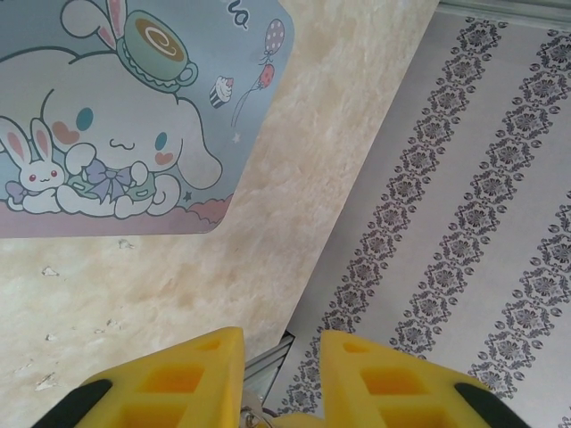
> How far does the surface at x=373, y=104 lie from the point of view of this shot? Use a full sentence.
From the lens, the surface at x=373, y=104 is about 0.544 metres away.
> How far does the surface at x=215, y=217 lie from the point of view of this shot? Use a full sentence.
From the lens, the surface at x=215, y=217 is about 0.209 metres away.
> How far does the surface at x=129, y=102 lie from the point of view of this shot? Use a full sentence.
From the lens, the surface at x=129, y=102 is about 0.132 metres away.
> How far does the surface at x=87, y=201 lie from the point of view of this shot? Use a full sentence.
From the lens, the surface at x=87, y=201 is about 0.135 metres away.
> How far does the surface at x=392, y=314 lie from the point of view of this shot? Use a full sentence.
From the lens, the surface at x=392, y=314 is about 0.660 metres away.
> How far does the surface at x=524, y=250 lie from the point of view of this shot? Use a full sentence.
From the lens, the surface at x=524, y=250 is about 0.574 metres away.
